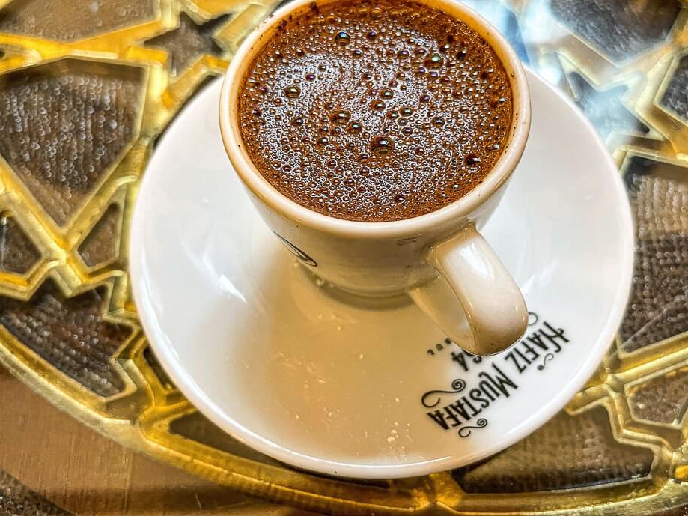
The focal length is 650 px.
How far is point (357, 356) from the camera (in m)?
0.15
